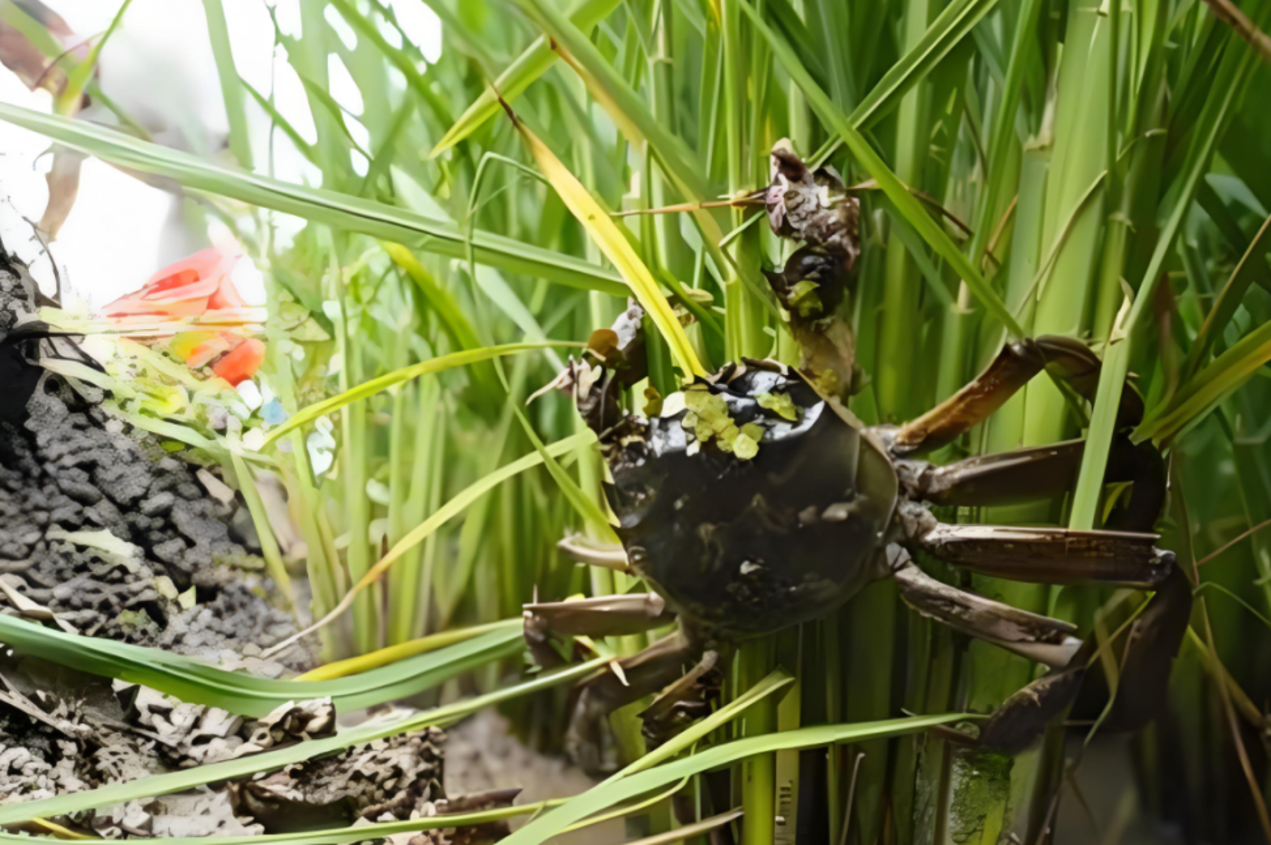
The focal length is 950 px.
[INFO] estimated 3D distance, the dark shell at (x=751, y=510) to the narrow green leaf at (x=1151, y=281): 8.9cm
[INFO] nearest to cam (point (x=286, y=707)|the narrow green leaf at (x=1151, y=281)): the narrow green leaf at (x=1151, y=281)
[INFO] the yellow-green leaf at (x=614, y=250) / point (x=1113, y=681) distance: 13.7cm
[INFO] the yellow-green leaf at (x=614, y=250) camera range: 20.0cm
